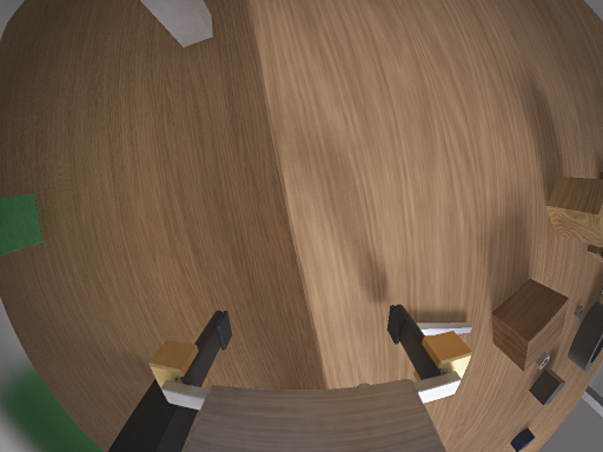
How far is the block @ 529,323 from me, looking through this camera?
~0.101 m

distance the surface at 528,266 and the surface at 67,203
~1.881 m

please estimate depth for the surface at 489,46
~0.101 m

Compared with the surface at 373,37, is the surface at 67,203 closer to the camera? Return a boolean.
False

